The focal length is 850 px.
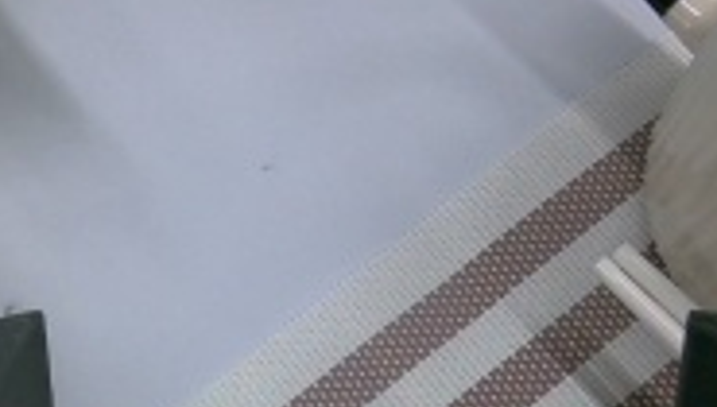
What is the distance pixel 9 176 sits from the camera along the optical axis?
0.211 meters

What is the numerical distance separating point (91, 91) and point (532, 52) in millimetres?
112

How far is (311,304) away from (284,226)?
0.020 meters

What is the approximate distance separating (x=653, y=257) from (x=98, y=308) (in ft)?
0.429

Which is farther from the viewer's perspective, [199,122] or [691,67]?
[199,122]

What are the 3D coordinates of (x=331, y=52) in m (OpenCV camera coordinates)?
(-0.007, -0.038, 0.219)

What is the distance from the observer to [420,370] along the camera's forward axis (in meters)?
0.191

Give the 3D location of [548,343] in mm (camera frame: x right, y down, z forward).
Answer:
(43, 32, 192)

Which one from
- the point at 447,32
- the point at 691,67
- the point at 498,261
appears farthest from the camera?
the point at 447,32

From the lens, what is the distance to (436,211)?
0.668ft

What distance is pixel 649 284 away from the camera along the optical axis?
0.528 feet

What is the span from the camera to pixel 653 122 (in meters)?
0.211

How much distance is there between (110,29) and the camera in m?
0.224

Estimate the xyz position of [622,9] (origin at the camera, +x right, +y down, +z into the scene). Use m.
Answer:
(0.064, -0.047, 0.220)

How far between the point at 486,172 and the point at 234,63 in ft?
0.228

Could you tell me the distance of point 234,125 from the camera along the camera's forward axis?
0.701ft

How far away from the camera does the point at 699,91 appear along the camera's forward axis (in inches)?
6.57

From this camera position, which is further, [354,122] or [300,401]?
[354,122]

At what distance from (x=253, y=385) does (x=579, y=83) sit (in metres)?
0.107

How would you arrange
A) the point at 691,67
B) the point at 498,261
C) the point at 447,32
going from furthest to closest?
1. the point at 447,32
2. the point at 498,261
3. the point at 691,67

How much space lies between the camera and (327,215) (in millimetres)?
205

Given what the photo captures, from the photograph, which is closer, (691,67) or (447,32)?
(691,67)
